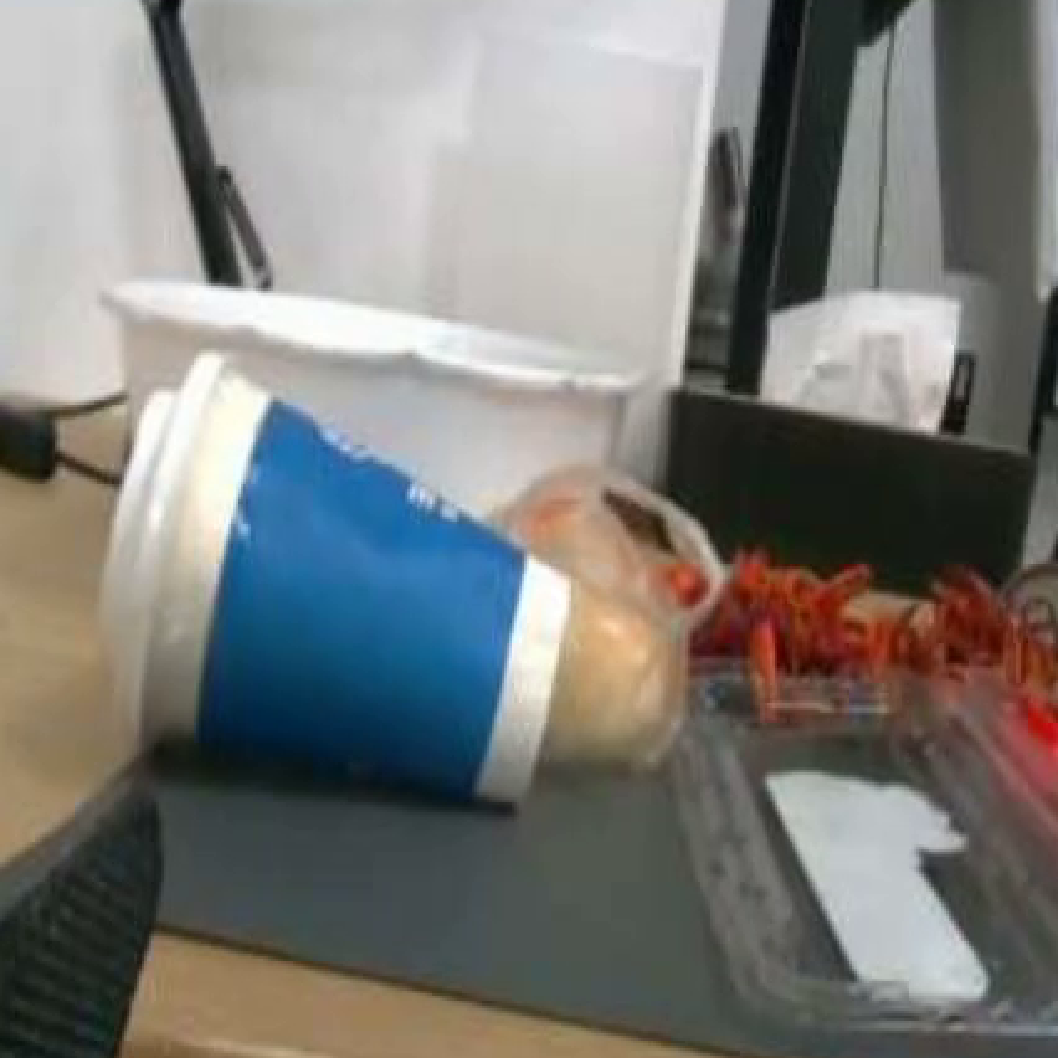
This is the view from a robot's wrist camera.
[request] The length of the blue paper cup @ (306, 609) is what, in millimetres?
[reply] 123 millimetres
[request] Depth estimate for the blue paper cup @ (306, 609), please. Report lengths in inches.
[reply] 12.7 inches
